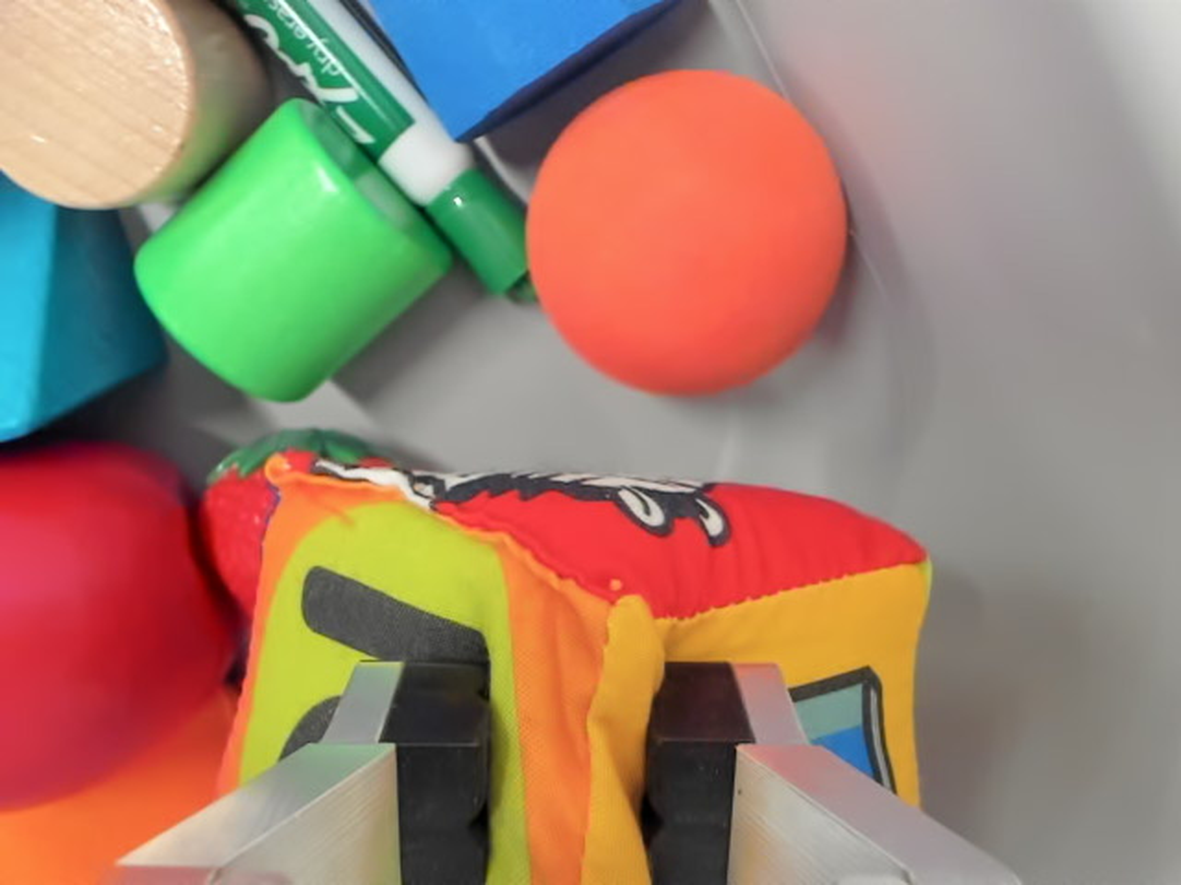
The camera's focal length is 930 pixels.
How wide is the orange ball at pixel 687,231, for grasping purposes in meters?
0.06

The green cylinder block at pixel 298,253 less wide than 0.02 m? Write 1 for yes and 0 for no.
0

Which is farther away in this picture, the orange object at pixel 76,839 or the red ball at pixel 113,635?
orange object

